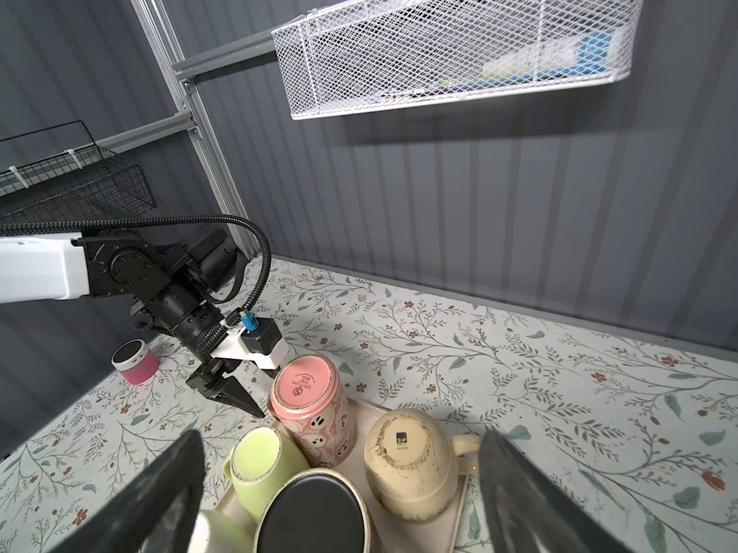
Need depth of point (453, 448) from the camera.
33.4 centimetres.
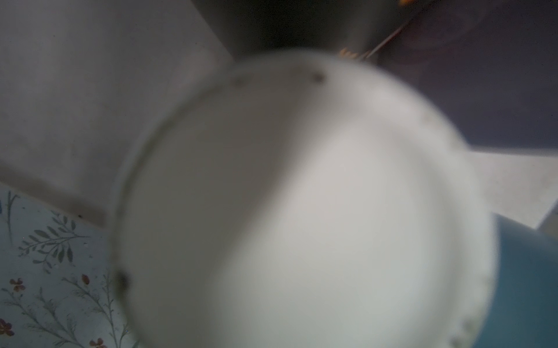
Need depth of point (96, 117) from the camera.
12.5 centimetres.
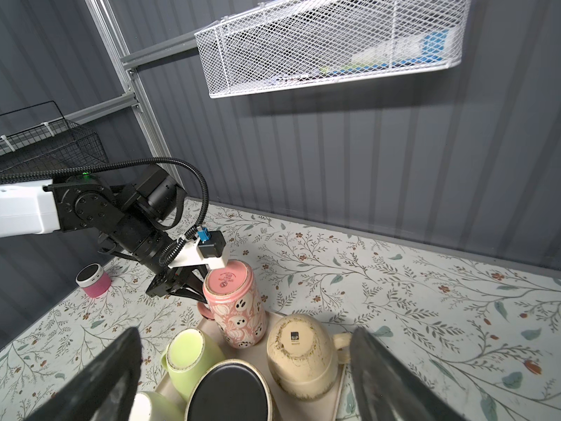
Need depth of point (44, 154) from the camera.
51.6 centimetres.
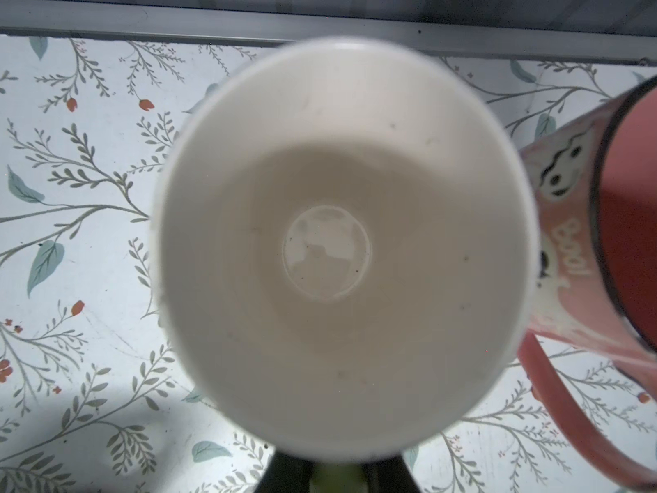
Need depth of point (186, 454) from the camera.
17.0 centimetres.
